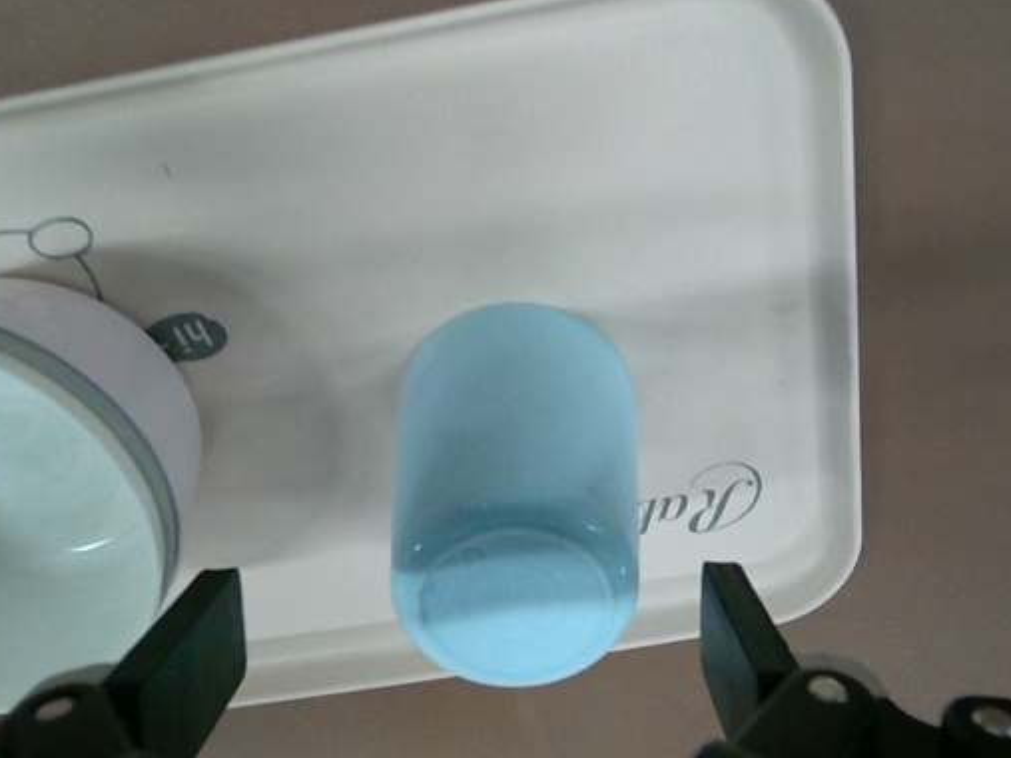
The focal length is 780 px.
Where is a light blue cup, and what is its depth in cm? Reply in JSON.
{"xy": [519, 489], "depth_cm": 16.6}
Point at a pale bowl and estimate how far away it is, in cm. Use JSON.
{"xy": [4, 501], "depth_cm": 23.8}
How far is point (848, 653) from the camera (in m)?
0.29
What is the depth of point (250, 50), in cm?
20.5
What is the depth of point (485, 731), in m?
0.30
